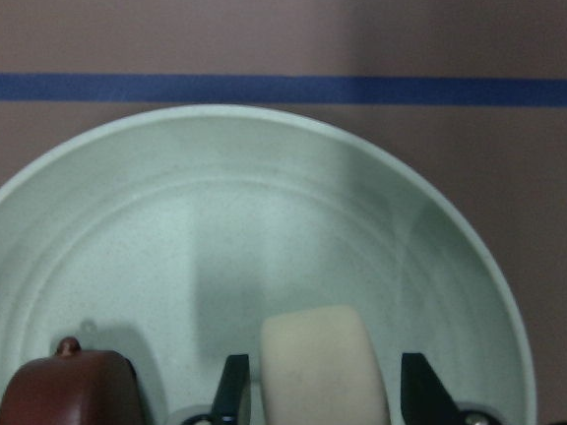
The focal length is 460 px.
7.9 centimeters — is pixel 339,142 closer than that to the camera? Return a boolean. false
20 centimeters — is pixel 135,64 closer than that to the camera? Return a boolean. true
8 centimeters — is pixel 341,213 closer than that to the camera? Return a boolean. false
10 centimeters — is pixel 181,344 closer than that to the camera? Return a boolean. false
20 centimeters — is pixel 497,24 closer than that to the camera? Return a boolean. true
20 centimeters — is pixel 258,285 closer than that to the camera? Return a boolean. true
